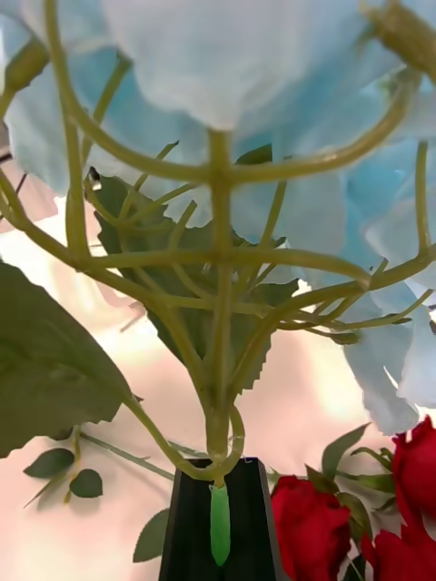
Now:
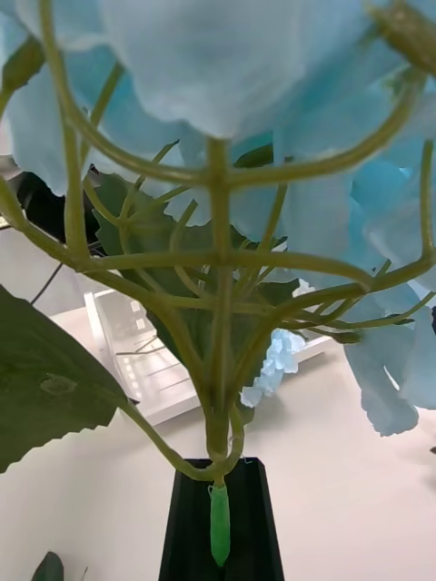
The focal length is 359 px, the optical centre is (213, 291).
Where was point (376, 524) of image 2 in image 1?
[309, 354]
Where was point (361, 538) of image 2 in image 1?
[296, 364]
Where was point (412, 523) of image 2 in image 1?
[336, 351]
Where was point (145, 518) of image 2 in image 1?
[131, 370]
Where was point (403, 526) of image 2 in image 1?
[329, 354]
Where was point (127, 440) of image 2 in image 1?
[111, 319]
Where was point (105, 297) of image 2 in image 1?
hidden
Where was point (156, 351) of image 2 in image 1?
hidden
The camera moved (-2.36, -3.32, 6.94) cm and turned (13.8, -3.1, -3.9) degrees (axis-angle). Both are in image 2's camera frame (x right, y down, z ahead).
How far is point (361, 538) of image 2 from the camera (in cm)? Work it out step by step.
In image 1: (296, 364)
Lens distortion: too large to triangulate
Depth by eye ≈ 33.7 cm
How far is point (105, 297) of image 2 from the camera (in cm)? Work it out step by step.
In image 1: hidden, so can't triangulate
Depth by eye ≈ 66.3 cm
